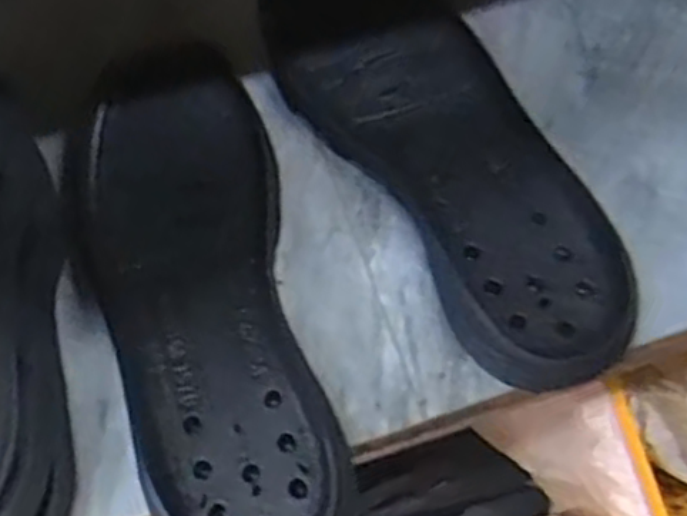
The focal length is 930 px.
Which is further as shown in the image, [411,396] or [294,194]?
[294,194]

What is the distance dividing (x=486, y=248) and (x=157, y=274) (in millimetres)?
173

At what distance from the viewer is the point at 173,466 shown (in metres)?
0.437

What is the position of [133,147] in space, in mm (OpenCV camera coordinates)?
(-118, -62, 526)

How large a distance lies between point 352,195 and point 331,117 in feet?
0.150

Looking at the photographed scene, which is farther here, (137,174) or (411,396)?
(137,174)

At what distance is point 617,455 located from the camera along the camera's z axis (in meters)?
0.871

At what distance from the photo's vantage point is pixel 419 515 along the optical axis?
1108 mm

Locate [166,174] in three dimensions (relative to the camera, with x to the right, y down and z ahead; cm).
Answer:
(-9.9, -4.6, 52.1)

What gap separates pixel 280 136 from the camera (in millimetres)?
536

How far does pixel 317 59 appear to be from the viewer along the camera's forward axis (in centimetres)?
53.7

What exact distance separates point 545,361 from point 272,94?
228 mm

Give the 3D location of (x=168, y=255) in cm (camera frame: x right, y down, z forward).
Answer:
(-9.3, -0.1, 49.8)

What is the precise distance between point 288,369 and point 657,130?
252 mm

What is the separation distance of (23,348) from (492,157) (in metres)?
0.260

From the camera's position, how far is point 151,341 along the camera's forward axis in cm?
46.8

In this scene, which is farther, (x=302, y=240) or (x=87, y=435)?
(x=302, y=240)

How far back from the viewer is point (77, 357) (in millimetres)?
481

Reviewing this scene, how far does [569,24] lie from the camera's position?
1.839 feet

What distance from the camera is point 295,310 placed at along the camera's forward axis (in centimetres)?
49.3

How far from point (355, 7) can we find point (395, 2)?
0.079 feet
